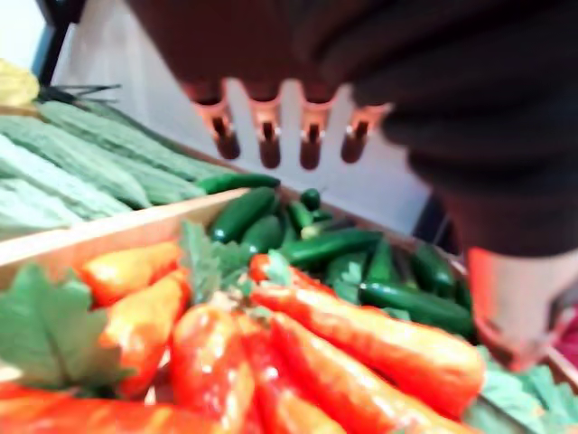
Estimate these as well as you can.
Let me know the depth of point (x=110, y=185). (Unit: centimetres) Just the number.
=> 22.7
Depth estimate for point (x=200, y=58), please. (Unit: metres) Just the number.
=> 0.075
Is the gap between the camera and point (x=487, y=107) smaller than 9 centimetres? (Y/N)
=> Y
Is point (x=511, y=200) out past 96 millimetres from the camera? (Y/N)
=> N
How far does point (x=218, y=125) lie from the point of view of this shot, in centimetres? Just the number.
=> 14.5
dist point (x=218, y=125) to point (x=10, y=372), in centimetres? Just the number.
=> 12.3
